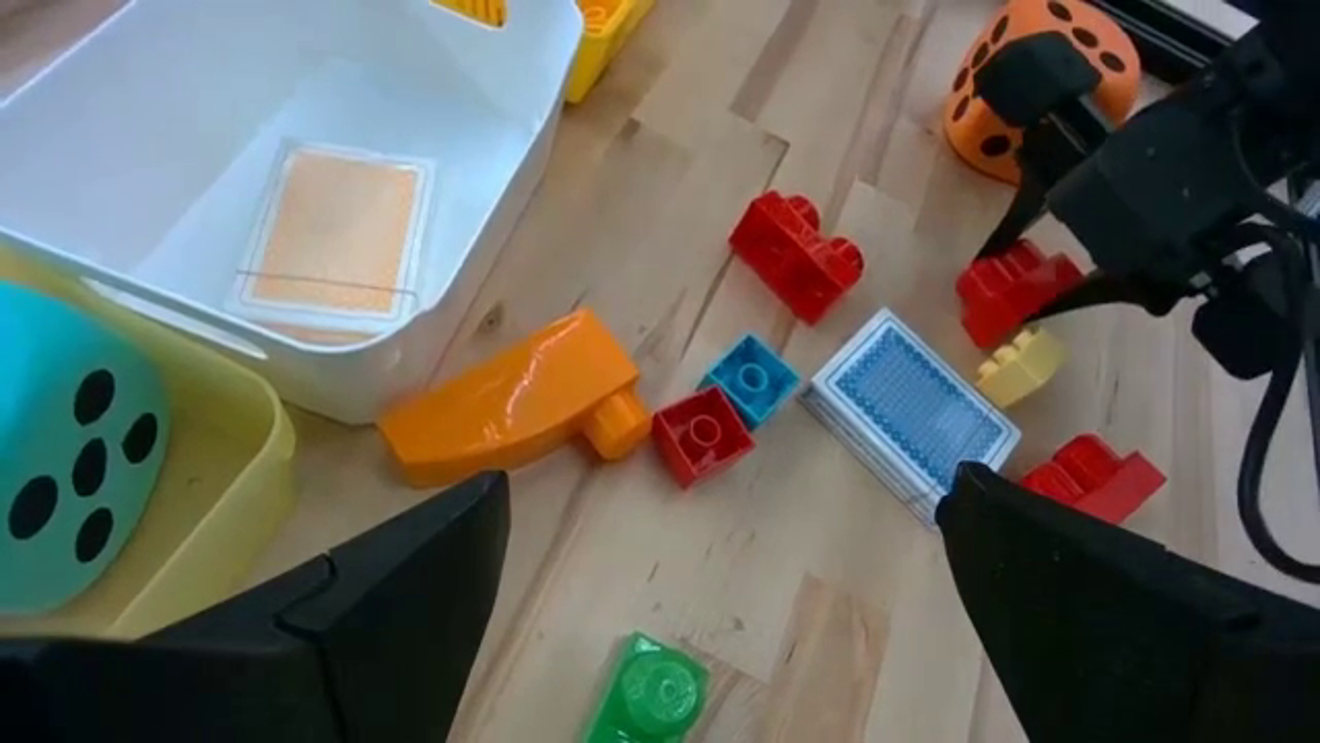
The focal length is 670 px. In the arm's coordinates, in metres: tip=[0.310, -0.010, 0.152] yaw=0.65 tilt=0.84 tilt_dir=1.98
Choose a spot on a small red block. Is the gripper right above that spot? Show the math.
Small red block: at (698, 432)
Going straight down, the gripper lands at: (585, 616)
Gap right in the image: about 0.043 m
Gap up in the image: about 0.074 m
Image right, in the arm's axes = (cos(yaw), sin(yaw)) = (cos(0.65), sin(0.65)) = (0.796, 0.605)
Image up, in the arm's axes = (-sin(yaw), cos(yaw)) = (-0.605, 0.796)
Move = gap right * image right + gap up * image up = 0.043 * (0.796, 0.605) + 0.074 * (-0.605, 0.796) = (-0.011, 0.085) m
Goal = tip + move = (0.310, -0.010) + (-0.011, 0.085) = (0.299, 0.075) m
Length of the move = sqrt((-0.011)^2 + 0.085^2) = 0.086 m
Lined up (within 0.02 m)? 0.086 >= 0.02, so no
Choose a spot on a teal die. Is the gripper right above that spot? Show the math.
Teal die: at (85, 403)
Going straight down, the gripper lands at: (585, 616)
Gap right in the image: about -0.156 m
Gap up in the image: about 0.047 m
Image right, in the arm's axes = (cos(yaw), sin(yaw)) = (cos(0.65), sin(0.65)) = (0.796, 0.605)
Image up, in the arm's axes = (-sin(yaw), cos(yaw)) = (-0.605, 0.796)
Move = gap right * image right + gap up * image up = -0.156 * (0.796, 0.605) + 0.047 * (-0.605, 0.796) = (-0.153, -0.057) m
Goal = tip + move = (0.310, -0.010) + (-0.153, -0.057) = (0.157, -0.067) m
Length of the move = sqrt((-0.153)^2 + (-0.057)^2) = 0.163 m
Lined up (within 0.02 m)? 0.163 >= 0.02, so no
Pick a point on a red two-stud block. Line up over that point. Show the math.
Red two-stud block: at (809, 267)
Going straight down, the gripper lands at: (585, 616)
Gap right in the image: about 0.097 m
Gap up in the image: about 0.160 m
Image right, in the arm's axes = (cos(yaw), sin(yaw)) = (cos(0.65), sin(0.65)) = (0.796, 0.605)
Image up, in the arm's axes = (-sin(yaw), cos(yaw)) = (-0.605, 0.796)
Move = gap right * image right + gap up * image up = 0.097 * (0.796, 0.605) + 0.160 * (-0.605, 0.796) = (-0.020, 0.186) m
Goal = tip + move = (0.310, -0.010) + (-0.020, 0.186) = (0.290, 0.176) m
Length of the move = sqrt((-0.020)^2 + 0.186^2) = 0.187 m
Lined up before the move (within 0.02 m)? 0.187 >= 0.02, so no
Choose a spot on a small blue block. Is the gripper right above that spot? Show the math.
Small blue block: at (753, 374)
Going straight down, the gripper lands at: (585, 616)
Gap right in the image: about 0.067 m
Gap up in the image: about 0.102 m
Image right, in the arm's axes = (cos(yaw), sin(yaw)) = (cos(0.65), sin(0.65)) = (0.796, 0.605)
Image up, in the arm's axes = (-sin(yaw), cos(yaw)) = (-0.605, 0.796)
Move = gap right * image right + gap up * image up = 0.067 * (0.796, 0.605) + 0.102 * (-0.605, 0.796) = (-0.008, 0.122) m
Goal = tip + move = (0.310, -0.010) + (-0.008, 0.122) = (0.302, 0.112) m
Length of the move = sqrt((-0.008)^2 + 0.122^2) = 0.122 m
Lined up (within 0.02 m)? 0.122 >= 0.02, so no
